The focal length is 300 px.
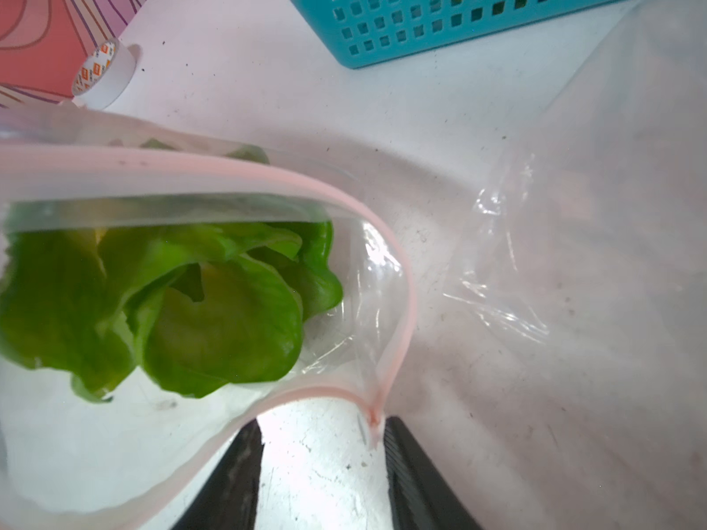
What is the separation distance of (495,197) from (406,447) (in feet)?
0.41

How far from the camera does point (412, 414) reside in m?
0.14

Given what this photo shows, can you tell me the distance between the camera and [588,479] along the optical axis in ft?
0.39

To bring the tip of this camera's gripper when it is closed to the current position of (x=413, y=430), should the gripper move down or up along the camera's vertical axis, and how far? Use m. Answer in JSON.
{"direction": "down", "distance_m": 0.021}

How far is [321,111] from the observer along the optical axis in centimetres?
22.4

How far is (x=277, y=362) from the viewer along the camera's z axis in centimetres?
12.7

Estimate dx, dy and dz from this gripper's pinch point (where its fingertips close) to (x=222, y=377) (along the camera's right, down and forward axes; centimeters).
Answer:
(-4.4, -0.8, 2.1)

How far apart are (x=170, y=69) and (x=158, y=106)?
5.6 cm

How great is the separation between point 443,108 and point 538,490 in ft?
0.60

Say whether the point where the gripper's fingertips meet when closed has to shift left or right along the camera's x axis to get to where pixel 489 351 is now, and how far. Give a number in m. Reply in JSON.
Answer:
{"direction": "right", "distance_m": 0.070}

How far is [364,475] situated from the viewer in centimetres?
14.1

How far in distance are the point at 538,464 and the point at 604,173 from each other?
123 mm

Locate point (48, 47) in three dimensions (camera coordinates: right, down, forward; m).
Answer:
(-0.473, -0.315, 0.408)

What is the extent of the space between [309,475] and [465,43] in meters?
0.26

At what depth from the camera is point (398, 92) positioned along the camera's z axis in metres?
0.21

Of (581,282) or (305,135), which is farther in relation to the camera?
(305,135)

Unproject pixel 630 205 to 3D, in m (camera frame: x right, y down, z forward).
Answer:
(0.119, -0.024, 0.143)

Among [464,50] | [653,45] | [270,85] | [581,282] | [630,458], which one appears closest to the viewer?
[630,458]

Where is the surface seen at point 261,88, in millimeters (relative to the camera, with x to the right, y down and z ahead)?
(-83, -148, 259)

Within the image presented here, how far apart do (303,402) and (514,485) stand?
0.321 feet

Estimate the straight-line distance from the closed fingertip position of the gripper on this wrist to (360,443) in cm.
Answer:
6.1

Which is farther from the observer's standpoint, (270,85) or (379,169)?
(270,85)

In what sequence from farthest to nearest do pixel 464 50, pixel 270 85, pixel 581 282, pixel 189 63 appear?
1. pixel 189 63
2. pixel 270 85
3. pixel 464 50
4. pixel 581 282

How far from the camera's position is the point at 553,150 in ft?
0.53

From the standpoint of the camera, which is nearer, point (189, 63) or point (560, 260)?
point (560, 260)

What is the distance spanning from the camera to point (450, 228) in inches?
6.43

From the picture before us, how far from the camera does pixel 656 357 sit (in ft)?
0.40
